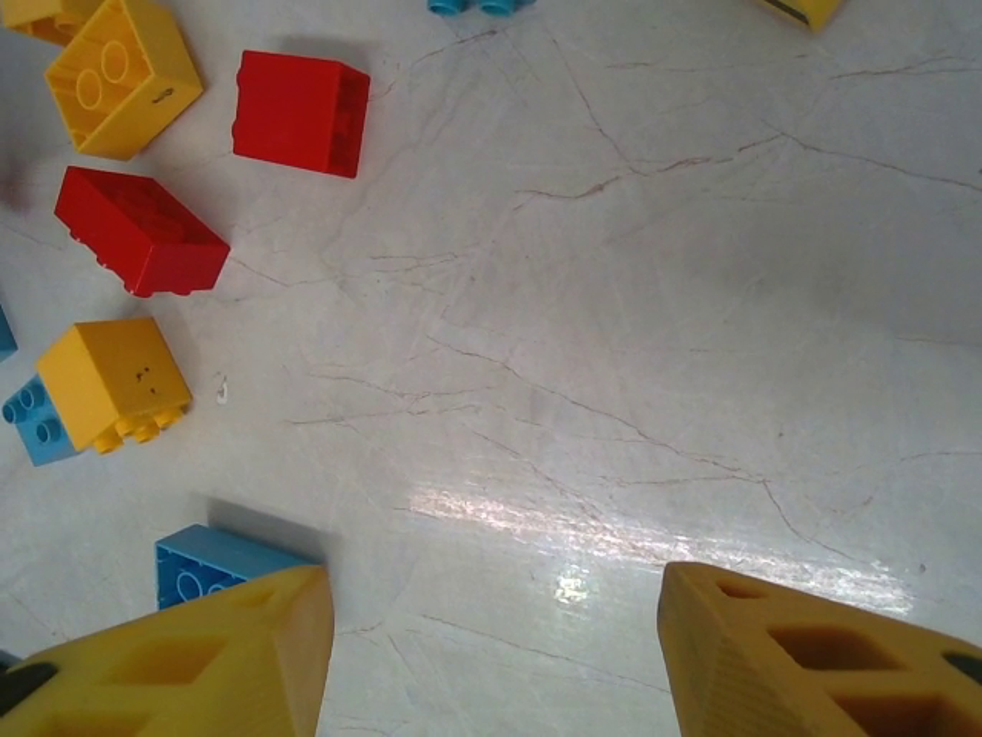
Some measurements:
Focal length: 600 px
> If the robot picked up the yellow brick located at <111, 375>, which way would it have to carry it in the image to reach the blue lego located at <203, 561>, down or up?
Down
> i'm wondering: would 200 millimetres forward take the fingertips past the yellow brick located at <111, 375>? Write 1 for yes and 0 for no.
1
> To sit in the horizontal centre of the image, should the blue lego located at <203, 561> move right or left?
Right
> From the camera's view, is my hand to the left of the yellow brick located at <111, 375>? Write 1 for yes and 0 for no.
0
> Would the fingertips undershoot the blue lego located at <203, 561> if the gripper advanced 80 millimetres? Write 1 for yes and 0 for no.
1
